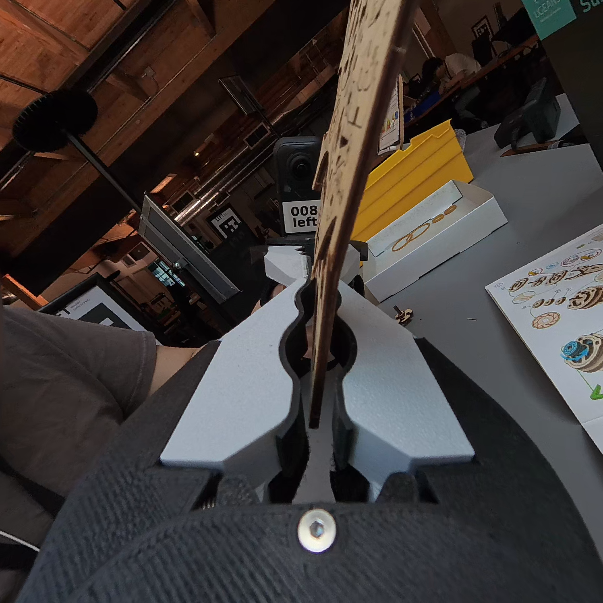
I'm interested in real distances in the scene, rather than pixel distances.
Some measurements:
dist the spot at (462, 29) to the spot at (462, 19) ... 0.16m
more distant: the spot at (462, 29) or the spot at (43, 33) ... the spot at (462, 29)
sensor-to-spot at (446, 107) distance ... 3.73m
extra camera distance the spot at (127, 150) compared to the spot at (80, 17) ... 1.72m
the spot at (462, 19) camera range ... 4.50m
